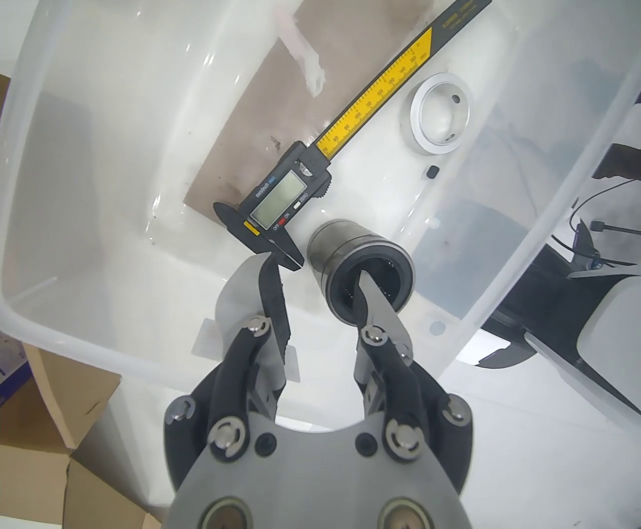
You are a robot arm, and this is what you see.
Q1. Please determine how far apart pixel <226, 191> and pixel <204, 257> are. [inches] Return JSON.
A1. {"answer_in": 2.0}

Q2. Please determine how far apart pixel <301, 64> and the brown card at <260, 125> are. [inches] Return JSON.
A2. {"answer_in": 1.7}

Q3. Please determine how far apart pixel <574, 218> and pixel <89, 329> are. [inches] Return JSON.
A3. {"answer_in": 42.9}

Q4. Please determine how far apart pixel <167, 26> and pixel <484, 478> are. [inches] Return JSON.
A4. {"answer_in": 99.0}

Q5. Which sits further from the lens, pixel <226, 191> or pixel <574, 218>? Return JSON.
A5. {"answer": "pixel <574, 218>"}

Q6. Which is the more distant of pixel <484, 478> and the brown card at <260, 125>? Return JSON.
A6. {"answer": "pixel <484, 478>"}

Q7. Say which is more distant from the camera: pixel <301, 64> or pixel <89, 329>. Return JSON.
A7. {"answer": "pixel <89, 329>"}

